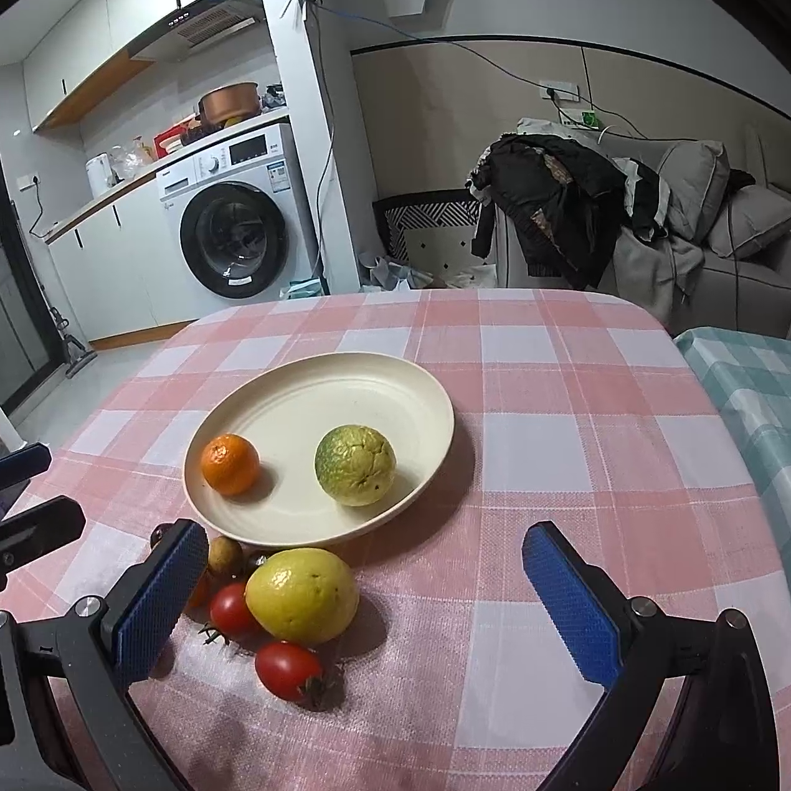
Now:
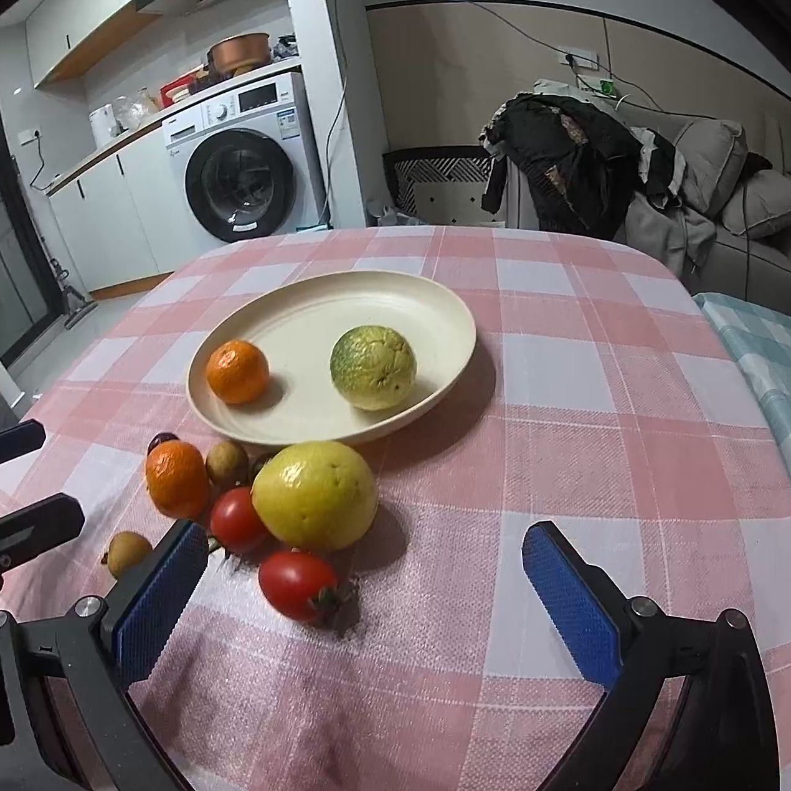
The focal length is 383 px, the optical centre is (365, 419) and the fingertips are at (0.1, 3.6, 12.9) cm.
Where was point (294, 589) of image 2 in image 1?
[285, 677]
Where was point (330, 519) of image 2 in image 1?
[313, 622]
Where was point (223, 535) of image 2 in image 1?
[222, 626]
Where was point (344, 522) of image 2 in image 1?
[326, 623]
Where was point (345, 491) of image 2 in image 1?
[326, 598]
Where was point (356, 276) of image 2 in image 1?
[341, 357]
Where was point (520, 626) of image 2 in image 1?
[488, 705]
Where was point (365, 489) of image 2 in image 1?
[344, 593]
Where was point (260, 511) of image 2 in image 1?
[253, 611]
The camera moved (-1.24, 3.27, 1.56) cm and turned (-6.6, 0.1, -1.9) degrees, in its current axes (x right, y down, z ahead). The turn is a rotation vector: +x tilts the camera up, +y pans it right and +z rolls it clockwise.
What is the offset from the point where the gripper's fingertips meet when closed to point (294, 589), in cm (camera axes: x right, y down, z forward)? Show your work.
Same point in image 1: (285, 677)
Lens distortion: too large to triangulate
Estimated depth ~ 14.2 cm
Right of the camera ~ -2.9 cm
Down from the camera ~ 6.9 cm
Offset = (right, down, depth) - fingertips = (-2.9, 6.9, 14.2) - (0.1, 3.6, 12.9) = (-3.0, 3.3, 1.3) cm
Between the fingers? no
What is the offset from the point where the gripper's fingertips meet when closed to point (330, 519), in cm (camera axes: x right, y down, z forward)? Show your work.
Same point in image 1: (313, 622)
Lens distortion: too large to triangulate
Estimated depth ~ 15.2 cm
Right of the camera = (x - centre x) * depth / focal length = (330 - 365) * 15.2 / 383 = -1.4 cm
Down from the camera = (y - centre y) * depth / focal length = (519 - 419) * 15.2 / 383 = 4.0 cm
Offset = (right, down, depth) - fingertips = (-1.4, 4.0, 15.2) - (0.1, 3.6, 12.9) = (-1.5, 0.4, 2.3) cm
Between the fingers? no
